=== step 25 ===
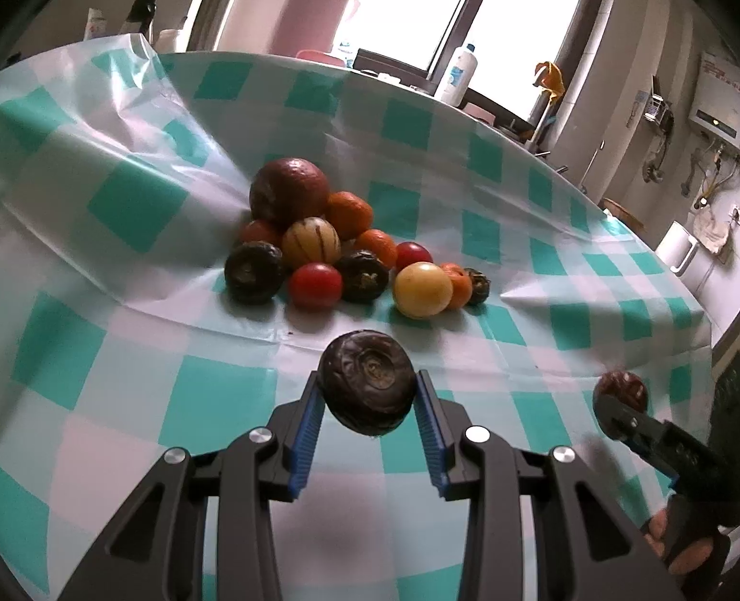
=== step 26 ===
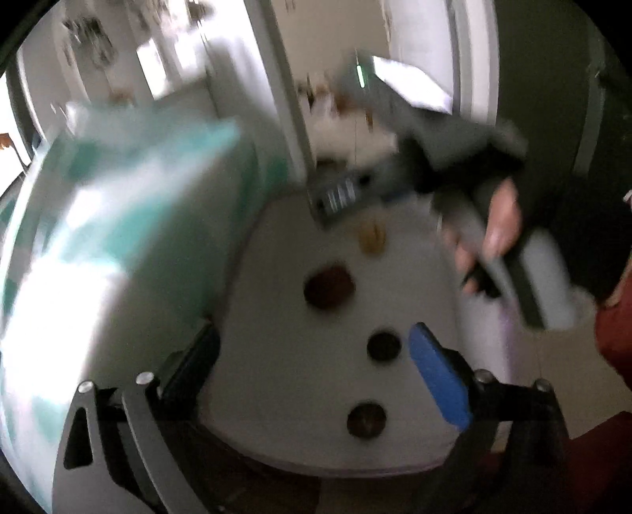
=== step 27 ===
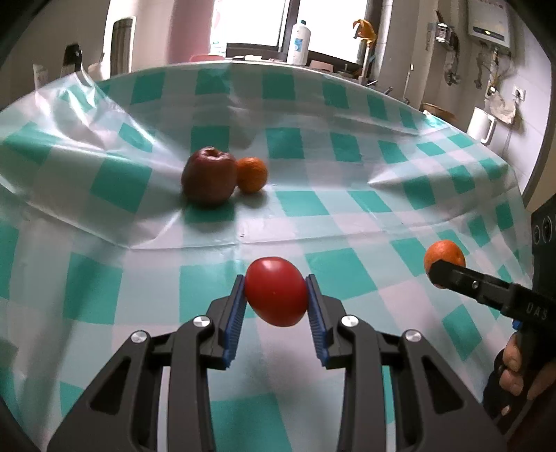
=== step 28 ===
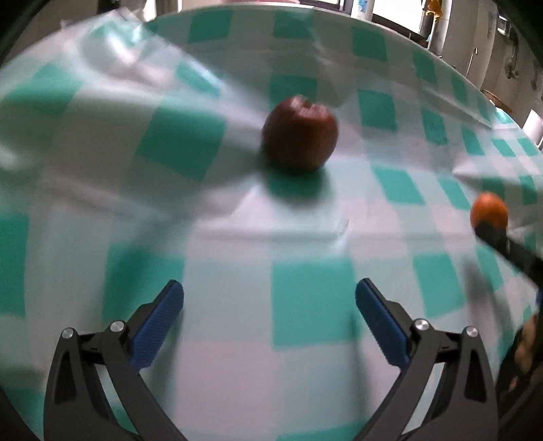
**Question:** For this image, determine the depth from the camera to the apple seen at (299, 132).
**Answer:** 14.8 centimeters

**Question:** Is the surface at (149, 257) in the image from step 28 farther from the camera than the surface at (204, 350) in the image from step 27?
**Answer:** yes

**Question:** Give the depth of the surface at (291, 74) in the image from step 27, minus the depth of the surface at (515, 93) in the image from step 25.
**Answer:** -54.2 centimeters

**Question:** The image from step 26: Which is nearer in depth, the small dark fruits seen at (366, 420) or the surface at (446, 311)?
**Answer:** the small dark fruits seen at (366, 420)

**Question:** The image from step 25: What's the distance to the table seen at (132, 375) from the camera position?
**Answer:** 11.7 centimeters

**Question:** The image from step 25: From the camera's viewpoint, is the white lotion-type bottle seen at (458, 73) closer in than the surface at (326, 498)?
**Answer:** no

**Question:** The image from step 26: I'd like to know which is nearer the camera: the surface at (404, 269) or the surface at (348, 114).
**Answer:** the surface at (404, 269)

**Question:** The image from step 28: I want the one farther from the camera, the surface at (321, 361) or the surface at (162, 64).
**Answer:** the surface at (162, 64)

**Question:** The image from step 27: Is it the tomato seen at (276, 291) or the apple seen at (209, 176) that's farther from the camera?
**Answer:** the apple

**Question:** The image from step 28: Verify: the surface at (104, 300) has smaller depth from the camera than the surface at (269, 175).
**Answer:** yes

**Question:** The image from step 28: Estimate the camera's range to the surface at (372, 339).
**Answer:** 10.3 centimeters

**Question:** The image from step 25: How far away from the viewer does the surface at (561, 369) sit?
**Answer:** 25.2 centimeters

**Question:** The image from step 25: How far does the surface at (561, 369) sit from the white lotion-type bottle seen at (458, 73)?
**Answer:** 93.1 centimeters

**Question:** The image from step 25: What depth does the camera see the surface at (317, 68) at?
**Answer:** 25.1 centimeters

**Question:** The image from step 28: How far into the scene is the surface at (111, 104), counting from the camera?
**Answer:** 8.1 centimeters

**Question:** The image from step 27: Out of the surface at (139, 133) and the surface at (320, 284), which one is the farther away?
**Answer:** the surface at (139, 133)

